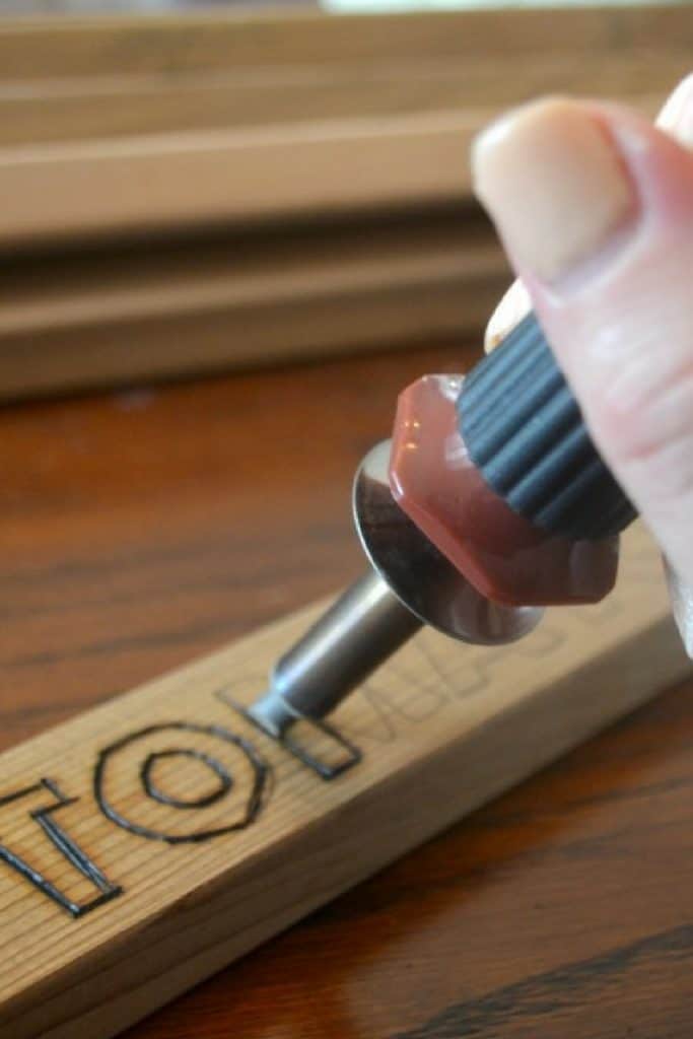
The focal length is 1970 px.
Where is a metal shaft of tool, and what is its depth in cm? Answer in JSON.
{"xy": [336, 653], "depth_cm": 23.8}
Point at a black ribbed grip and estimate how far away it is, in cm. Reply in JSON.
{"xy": [538, 440], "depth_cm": 19.5}
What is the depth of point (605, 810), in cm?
25.6
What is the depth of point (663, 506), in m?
0.18
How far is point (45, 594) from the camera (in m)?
0.28
